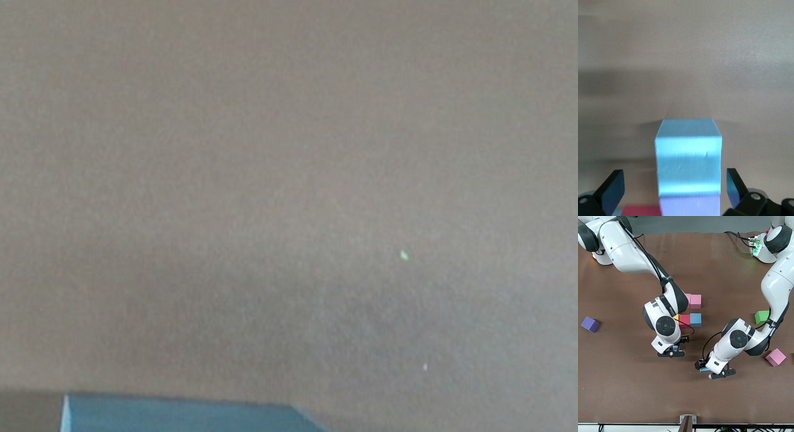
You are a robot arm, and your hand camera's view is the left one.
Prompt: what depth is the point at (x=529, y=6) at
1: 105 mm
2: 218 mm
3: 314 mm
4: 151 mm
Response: 2

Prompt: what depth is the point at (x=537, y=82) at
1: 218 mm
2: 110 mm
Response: 1

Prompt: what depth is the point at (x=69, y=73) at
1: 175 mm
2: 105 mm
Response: 1

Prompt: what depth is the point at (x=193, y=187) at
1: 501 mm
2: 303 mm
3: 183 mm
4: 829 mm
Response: 3

